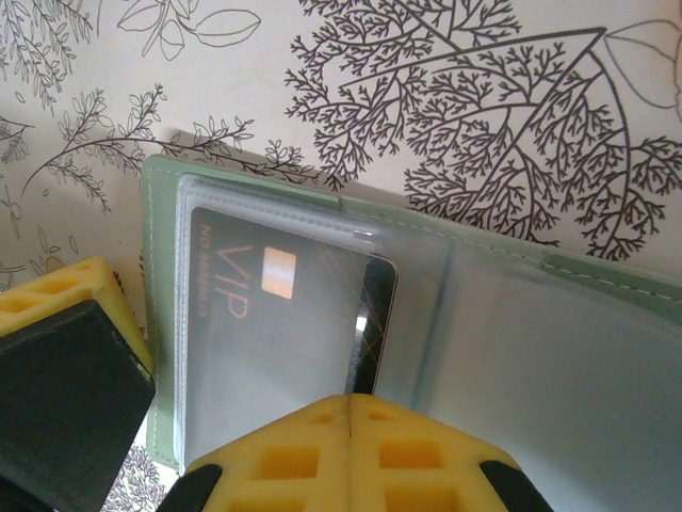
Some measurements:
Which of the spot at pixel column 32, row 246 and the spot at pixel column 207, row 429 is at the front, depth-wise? The spot at pixel column 207, row 429
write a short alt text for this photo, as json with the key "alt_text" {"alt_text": "a dark vip card in a clear sleeve of an open pale green holder, on a surface with black botanical drawings, with yellow and black gripper fingers in front"}
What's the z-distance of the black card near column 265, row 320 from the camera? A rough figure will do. 10cm
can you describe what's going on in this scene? an open pale green holder with clear plastic sleeves lies on a whitish surface covered in black line drawings of branches and leaves. a dark card marked vip is tucked in the left sleeve, sticking partly out of it. yellow gripper fingers with black parts reach in from the bottom and left edges.
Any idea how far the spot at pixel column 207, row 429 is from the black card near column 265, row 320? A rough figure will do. 5cm
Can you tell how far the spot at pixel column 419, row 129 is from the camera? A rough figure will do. 9cm
